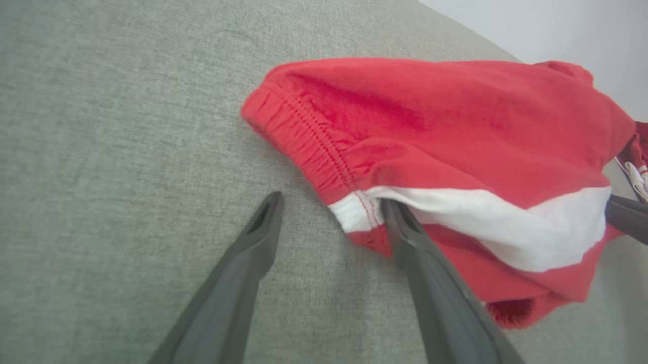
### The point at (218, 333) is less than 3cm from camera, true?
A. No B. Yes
A

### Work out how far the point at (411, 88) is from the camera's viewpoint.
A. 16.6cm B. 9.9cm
B

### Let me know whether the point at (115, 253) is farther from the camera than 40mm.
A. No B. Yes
B

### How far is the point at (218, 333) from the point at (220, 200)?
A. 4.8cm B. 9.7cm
A

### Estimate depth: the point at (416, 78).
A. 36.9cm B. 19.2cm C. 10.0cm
C

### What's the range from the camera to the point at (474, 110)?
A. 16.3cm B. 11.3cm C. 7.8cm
B

